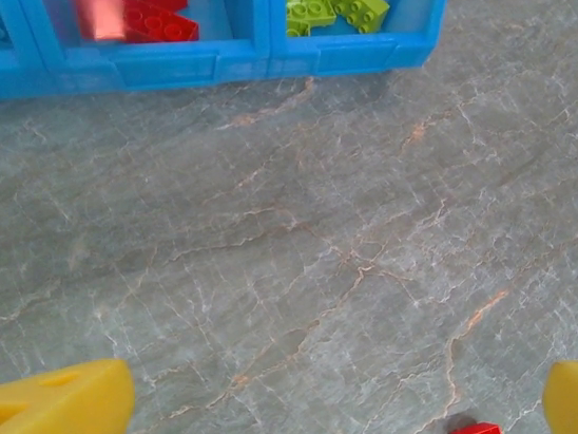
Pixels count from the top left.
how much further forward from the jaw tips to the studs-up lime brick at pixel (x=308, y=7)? Approx. 37.7 cm.
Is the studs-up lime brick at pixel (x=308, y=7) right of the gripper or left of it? I'd say left.
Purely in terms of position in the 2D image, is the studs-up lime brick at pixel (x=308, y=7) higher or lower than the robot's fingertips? The studs-up lime brick at pixel (x=308, y=7) is higher in the 2D image.
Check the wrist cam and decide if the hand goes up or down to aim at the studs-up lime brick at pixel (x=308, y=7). Up, in the image.
